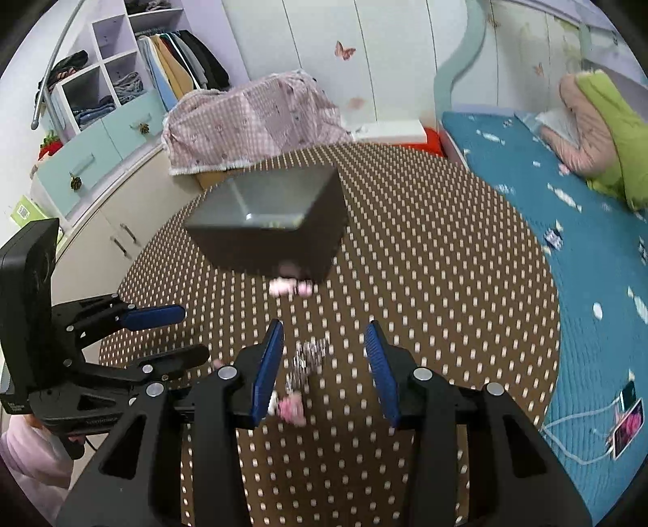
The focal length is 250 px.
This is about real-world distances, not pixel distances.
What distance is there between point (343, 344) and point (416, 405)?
0.116m

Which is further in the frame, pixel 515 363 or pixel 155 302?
pixel 155 302

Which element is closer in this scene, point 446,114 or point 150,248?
point 150,248

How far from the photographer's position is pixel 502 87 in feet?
2.967

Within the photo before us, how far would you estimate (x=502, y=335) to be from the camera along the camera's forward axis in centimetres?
14.4

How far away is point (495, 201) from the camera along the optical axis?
23.7 centimetres

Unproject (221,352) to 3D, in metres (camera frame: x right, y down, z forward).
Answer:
(-0.089, 0.077, 0.194)

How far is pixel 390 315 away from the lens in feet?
0.601

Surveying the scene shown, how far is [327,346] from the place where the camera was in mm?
179

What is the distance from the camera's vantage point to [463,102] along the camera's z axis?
1079mm

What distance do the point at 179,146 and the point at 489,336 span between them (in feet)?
4.018

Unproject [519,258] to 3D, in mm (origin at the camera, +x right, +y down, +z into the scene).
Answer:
(183, -6, 180)

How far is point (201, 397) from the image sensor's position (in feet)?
0.200

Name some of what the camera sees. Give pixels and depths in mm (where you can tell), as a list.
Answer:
- carton (269,247): 197 mm
- phone (628,422)
- blue cover (567,251)
- silver chain (304,365)

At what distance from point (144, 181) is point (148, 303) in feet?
2.798

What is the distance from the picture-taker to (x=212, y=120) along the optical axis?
810 mm

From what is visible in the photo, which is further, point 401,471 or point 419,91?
point 419,91

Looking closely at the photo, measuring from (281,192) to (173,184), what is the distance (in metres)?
1.033
